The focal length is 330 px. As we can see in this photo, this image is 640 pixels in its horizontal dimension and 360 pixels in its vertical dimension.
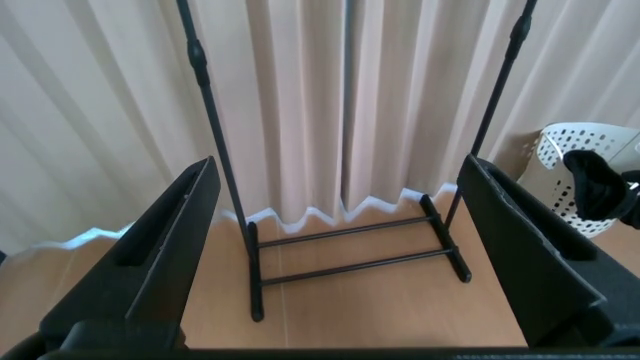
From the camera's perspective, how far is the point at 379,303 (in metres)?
1.157

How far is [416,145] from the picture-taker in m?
1.316

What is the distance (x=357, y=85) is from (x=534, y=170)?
82.0cm

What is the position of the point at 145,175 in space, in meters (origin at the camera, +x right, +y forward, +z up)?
(-0.626, 1.194, 0.016)

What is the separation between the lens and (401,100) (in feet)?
3.528

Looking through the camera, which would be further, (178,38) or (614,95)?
(614,95)

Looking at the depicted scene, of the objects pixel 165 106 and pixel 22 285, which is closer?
pixel 165 106

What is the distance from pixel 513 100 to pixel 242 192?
3.435 ft

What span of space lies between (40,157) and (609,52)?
6.310 feet

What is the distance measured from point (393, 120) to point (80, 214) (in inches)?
49.76

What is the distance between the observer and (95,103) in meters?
0.970

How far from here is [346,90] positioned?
100.7cm

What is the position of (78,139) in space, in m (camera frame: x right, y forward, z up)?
(-0.771, 1.052, 0.130)

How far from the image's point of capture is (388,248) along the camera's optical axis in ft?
4.327

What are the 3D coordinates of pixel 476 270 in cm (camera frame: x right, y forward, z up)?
(60.3, 123.1, -34.3)

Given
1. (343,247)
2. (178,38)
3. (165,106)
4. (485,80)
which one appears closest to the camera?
(178,38)

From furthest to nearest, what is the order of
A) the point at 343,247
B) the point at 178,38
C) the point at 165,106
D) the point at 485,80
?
the point at 343,247 → the point at 485,80 → the point at 165,106 → the point at 178,38

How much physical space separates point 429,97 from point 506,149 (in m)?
0.488

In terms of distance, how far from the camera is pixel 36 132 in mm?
1010

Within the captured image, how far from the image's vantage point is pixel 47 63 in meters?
0.870

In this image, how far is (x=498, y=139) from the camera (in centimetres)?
127.3

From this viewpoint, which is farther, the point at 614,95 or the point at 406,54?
the point at 614,95

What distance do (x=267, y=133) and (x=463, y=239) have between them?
0.892m
